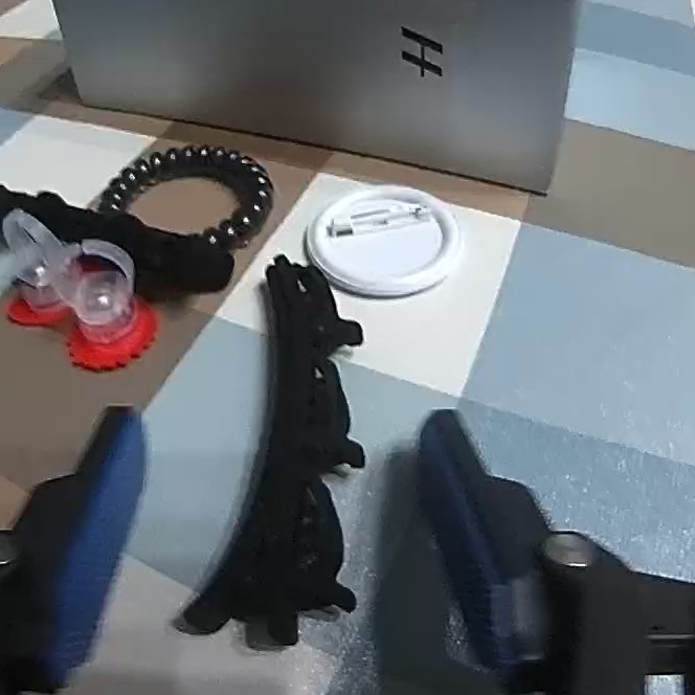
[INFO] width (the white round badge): 4 cm.
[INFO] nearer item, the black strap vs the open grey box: The black strap.
